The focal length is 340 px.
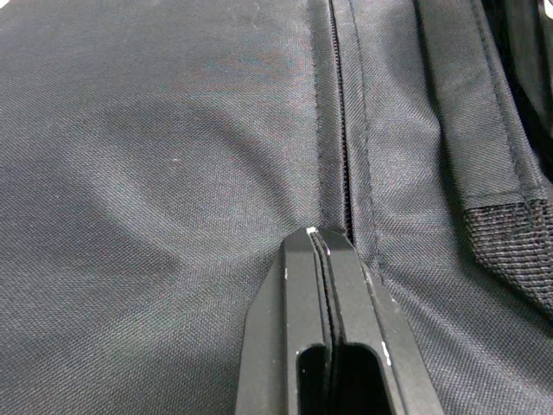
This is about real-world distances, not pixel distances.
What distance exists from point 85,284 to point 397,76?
123 millimetres

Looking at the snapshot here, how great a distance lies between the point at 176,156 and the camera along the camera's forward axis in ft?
0.375

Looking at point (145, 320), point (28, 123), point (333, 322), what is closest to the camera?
point (333, 322)

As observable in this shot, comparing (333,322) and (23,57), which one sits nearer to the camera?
(333,322)

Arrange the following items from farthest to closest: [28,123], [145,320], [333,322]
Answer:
[28,123] → [145,320] → [333,322]

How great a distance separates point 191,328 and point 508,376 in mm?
77

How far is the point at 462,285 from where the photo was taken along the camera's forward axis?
9.1cm

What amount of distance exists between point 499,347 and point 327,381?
0.050 meters

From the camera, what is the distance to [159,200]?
0.351 ft

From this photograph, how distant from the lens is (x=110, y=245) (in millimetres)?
100

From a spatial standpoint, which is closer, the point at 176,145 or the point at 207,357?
the point at 207,357

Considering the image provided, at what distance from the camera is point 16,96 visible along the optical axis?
134mm

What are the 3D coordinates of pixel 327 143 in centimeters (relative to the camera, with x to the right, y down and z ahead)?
(1.6, -1.9, 11.1)

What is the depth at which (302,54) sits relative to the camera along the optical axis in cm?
13.1

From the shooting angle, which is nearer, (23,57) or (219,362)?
(219,362)

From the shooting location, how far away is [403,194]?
0.104 metres

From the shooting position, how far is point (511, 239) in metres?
0.089

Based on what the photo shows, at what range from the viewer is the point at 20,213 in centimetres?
10.6

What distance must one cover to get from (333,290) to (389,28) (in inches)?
4.52

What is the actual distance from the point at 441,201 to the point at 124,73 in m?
0.124

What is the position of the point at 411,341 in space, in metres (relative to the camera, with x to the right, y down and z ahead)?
(0.024, 0.025, 0.062)

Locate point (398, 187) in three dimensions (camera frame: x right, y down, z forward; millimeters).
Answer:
(37, -5, 105)

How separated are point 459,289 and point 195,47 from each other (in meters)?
0.127
